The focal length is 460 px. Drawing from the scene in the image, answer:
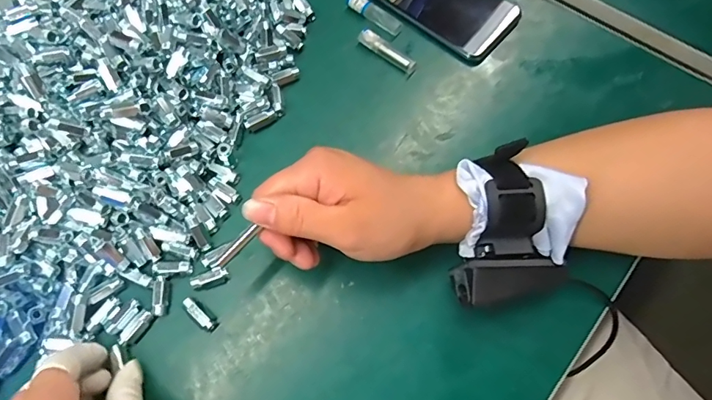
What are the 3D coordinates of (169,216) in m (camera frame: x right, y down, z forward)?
(-0.141, 0.012, 0.334)

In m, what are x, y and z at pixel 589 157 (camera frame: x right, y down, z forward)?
(0.153, -0.029, 0.320)

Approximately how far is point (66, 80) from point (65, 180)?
0.076 m

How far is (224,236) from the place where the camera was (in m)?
0.348

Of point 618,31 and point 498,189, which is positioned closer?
point 498,189

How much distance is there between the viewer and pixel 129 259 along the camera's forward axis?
0.326m

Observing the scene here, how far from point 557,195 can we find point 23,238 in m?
0.360

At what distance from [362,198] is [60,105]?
24.3 centimetres

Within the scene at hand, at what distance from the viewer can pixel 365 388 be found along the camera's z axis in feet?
1.038

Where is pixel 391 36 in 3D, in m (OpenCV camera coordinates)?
(0.031, -0.149, 0.413)

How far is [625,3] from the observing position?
0.430 m

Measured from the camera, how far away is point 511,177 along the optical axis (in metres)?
0.298

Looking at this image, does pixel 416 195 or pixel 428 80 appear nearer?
pixel 416 195

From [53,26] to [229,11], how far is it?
142 mm

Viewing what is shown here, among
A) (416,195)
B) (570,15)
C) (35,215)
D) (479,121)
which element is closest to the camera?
(416,195)

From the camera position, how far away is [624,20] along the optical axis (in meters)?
0.430

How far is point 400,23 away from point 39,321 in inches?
14.57

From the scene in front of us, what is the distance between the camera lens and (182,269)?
32.8cm

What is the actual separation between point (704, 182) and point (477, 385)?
185 millimetres

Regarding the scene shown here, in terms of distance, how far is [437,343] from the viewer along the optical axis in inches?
12.79

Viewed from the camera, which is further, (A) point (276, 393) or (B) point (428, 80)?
(B) point (428, 80)

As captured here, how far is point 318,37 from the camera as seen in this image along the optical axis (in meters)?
0.414

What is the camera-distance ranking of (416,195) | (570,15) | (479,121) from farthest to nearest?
(570,15) > (479,121) > (416,195)
